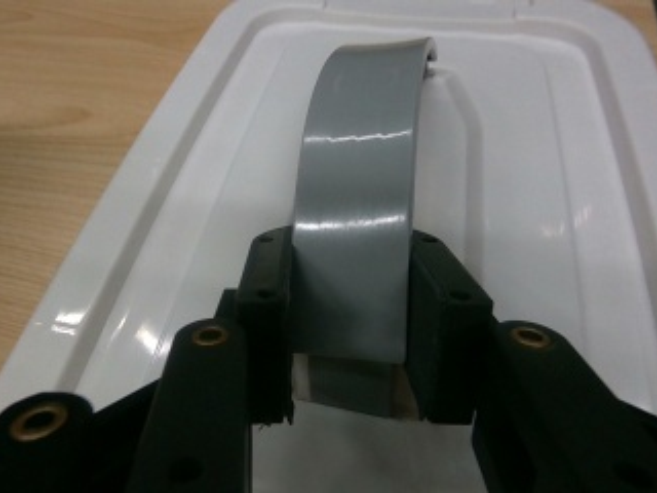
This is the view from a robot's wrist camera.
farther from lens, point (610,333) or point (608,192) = point (608,192)
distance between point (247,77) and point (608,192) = 14.1 cm
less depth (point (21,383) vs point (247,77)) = point (21,383)
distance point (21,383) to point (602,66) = 23.1 cm
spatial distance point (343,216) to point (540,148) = 10.2 cm
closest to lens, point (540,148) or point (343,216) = point (343,216)
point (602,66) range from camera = 18.4 cm
